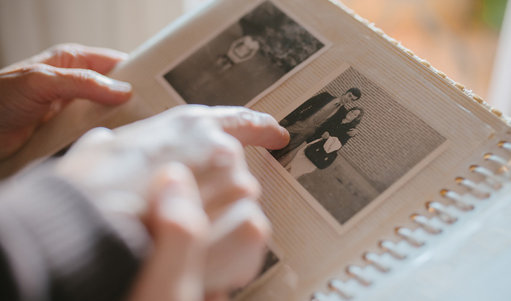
The z-distance from the camera to the black and white photograph at (353, 144) is 29.3 centimeters.
The black and white photograph at (353, 144) measures 9.0 centimeters across.
